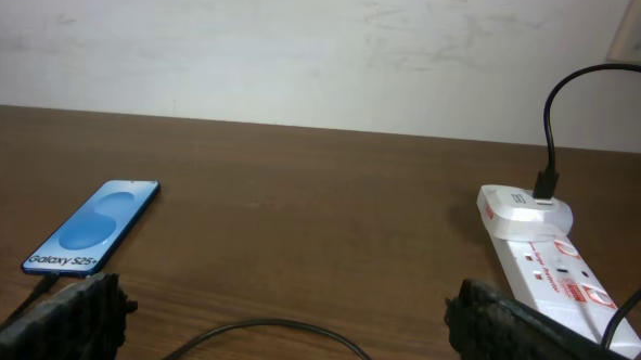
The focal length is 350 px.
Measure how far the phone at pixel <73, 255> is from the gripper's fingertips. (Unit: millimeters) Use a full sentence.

Measured from the fingertips, the phone at pixel <73, 255> is 328 mm away.

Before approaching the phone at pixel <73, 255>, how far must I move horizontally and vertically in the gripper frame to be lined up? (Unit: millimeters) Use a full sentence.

The sideways and vertical offset from the gripper's axis to the phone at pixel <73, 255> is 213 mm to the left and 151 mm down.

